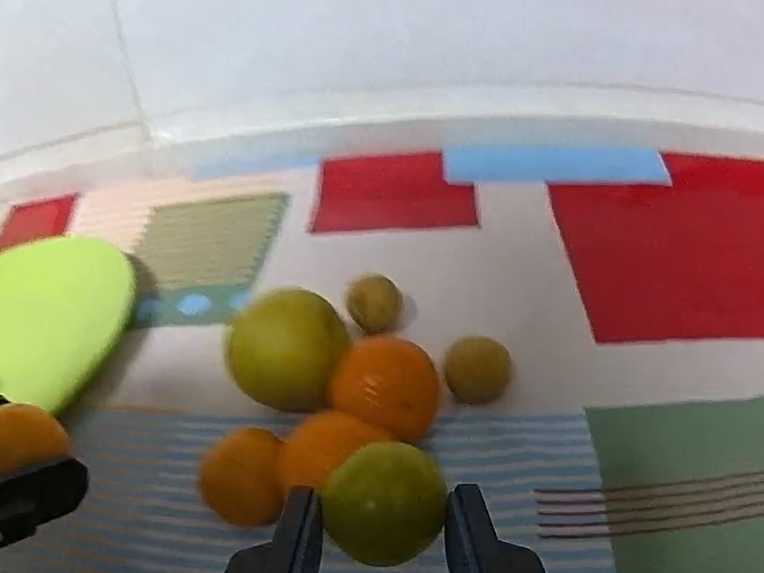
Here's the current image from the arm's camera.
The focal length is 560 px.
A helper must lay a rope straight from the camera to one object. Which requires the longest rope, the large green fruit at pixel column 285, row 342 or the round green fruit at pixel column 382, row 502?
The large green fruit
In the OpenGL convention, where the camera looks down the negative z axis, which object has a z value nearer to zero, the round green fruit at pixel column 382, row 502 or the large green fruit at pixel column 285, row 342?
The round green fruit
